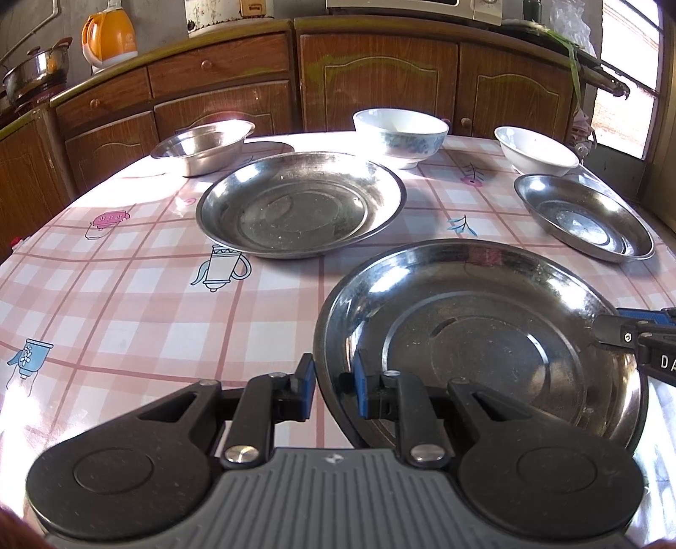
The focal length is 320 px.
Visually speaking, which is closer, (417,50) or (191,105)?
(417,50)

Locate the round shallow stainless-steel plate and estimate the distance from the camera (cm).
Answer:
[478,337], 18.9 cm

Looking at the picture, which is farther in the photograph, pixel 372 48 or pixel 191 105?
pixel 191 105

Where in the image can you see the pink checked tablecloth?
[127,304]

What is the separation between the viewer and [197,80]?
594 mm

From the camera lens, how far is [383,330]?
19.4cm

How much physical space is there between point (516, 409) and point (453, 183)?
37.0 cm

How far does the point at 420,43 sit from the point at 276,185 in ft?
1.778

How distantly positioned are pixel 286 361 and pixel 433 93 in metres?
0.725

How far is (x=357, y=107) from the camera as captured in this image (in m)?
0.662

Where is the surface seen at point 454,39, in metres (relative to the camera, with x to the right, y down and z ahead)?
(0.277, -0.586, 0.531)

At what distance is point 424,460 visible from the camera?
58 mm

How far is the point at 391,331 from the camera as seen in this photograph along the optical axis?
19.5 centimetres

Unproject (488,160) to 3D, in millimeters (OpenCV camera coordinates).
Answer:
(255, -216, 454)

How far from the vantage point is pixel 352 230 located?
299mm

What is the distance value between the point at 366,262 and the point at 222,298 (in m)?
0.120

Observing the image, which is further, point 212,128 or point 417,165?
point 212,128

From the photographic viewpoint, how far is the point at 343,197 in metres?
0.345

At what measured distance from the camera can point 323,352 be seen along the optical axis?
0.153 metres
